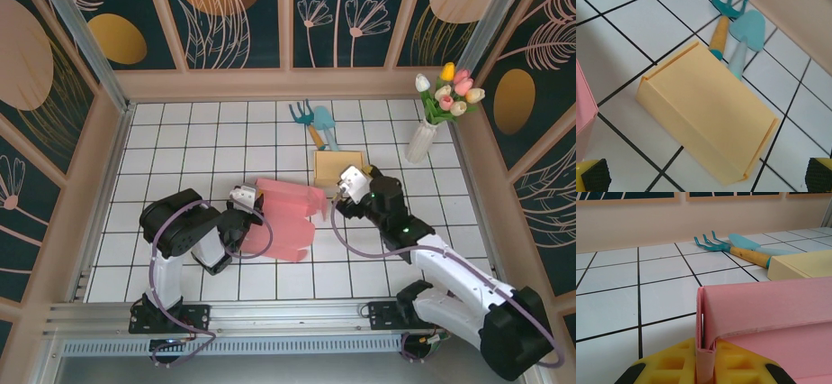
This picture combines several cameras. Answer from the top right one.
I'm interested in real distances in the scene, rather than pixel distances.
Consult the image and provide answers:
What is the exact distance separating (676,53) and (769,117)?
142 millimetres

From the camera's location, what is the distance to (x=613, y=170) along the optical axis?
21.8 cm

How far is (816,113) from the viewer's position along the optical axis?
0.40 metres

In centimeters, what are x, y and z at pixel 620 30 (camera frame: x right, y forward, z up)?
(-11.4, 30.0, 9.0)

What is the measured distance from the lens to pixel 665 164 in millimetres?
243

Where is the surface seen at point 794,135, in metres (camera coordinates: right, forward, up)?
(0.142, 0.352, -0.061)

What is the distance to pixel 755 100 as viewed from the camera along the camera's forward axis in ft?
0.95

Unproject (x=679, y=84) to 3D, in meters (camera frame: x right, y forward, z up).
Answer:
(-0.027, 0.248, 0.013)

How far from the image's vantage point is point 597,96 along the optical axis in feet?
0.80

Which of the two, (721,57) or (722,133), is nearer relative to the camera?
(722,133)

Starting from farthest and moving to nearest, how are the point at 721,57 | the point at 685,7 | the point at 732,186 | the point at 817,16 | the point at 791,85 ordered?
the point at 817,16, the point at 791,85, the point at 685,7, the point at 721,57, the point at 732,186

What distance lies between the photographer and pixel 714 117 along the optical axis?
24.8 centimetres

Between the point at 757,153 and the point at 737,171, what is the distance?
0.115 ft

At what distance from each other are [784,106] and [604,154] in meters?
0.28

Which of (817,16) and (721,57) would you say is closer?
(721,57)

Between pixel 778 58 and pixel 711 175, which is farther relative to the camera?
pixel 778 58

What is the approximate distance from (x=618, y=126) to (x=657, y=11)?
0.20 metres

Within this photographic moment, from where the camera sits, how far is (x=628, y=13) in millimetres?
321

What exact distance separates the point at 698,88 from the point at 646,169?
4.04 inches

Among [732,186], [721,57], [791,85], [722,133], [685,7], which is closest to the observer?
[722,133]

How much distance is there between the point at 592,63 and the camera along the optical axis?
0.853ft

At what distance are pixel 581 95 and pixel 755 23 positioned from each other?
350 mm

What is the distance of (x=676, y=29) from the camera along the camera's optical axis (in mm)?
348
